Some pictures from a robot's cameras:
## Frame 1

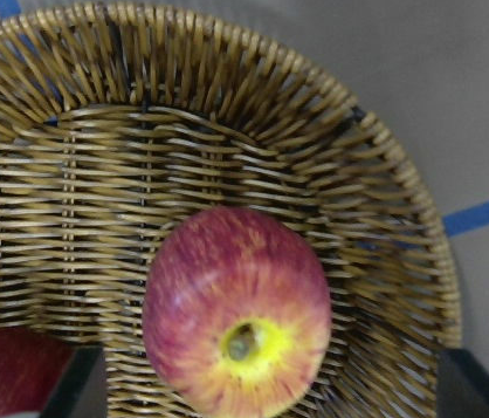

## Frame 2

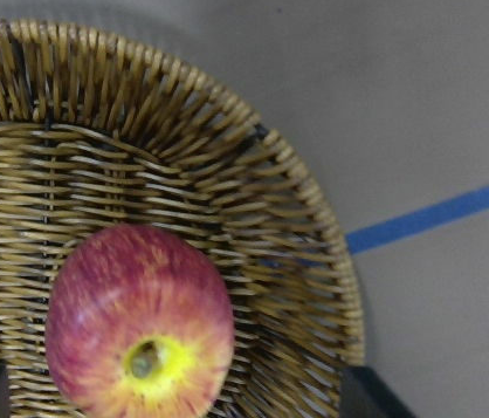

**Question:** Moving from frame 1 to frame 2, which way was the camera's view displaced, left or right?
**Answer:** right

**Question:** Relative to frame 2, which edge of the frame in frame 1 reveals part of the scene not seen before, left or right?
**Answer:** left

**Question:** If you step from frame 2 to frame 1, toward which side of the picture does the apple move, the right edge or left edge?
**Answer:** right edge

